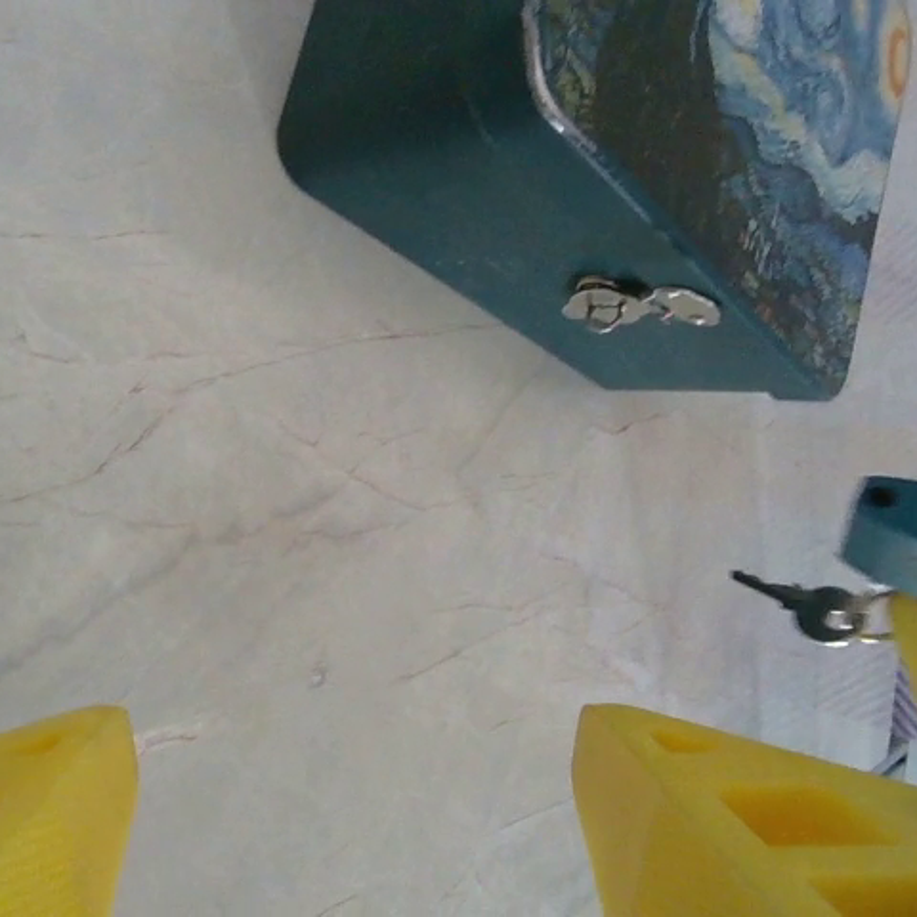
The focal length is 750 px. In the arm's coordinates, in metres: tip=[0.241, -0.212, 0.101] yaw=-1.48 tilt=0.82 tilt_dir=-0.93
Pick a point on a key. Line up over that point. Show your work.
Key: at (828, 612)
Spot straight below the gripper: (77, 612)
Error right in the image ≈ 0.130 m
Error up in the image ≈ -0.005 m
Image right, in the arm's axes = (cos(yaw), sin(yaw)) = (cos(-1.48), sin(-1.48)) = (0.091, -0.996)
Image up, in the arm's axes = (-sin(yaw), cos(yaw)) = (0.996, 0.091)
Move = error right * image right + error up * image up = 0.130 * (0.091, -0.996) + (-0.005) * (0.996, 0.091) = (0.007, -0.130) m
Target = tip + move = (0.241, -0.212) + (0.007, -0.130) = (0.248, -0.342) m
Distance to move = sqrt(0.007^2 + (-0.130)^2) = 0.130 m
Lined up to begin with (within 0.02 m)? 0.130 >= 0.02, so no
